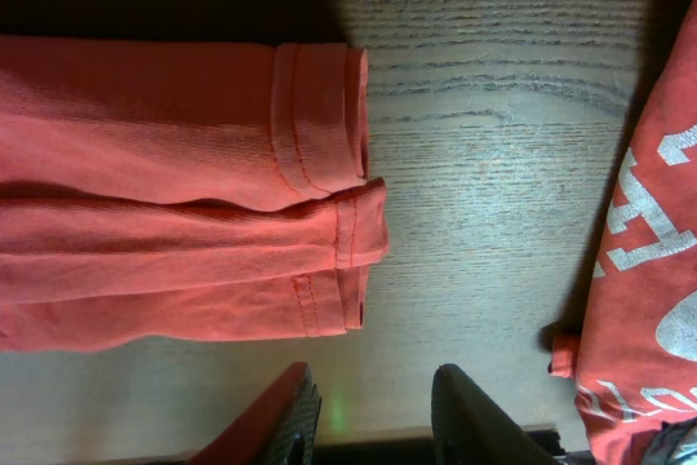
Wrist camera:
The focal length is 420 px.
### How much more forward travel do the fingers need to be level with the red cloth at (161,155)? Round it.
Something like 4 cm.

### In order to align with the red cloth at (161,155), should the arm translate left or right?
Going by the photo, left.

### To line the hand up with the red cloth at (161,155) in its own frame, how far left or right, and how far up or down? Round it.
It's 6 cm to the left and 4 cm up.

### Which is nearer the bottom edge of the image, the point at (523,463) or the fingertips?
The point at (523,463) is nearer the bottom of the image than the fingertips.

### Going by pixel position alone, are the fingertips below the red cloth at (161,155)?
Yes.

